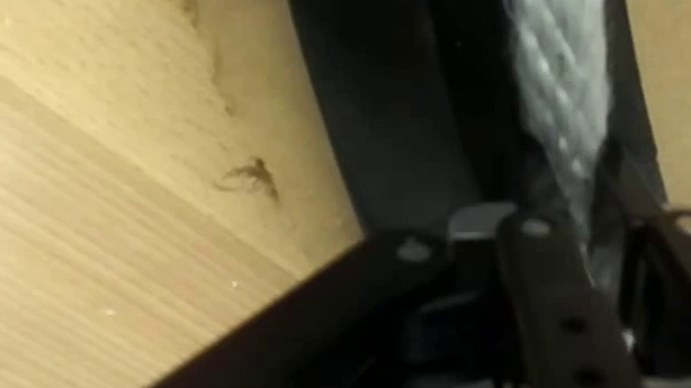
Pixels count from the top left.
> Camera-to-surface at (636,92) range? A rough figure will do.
16 cm
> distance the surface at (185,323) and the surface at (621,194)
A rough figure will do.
16 cm
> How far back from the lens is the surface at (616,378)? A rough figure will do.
9 cm
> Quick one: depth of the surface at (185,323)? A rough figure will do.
26 cm
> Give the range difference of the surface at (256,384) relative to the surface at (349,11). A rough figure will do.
-5 cm
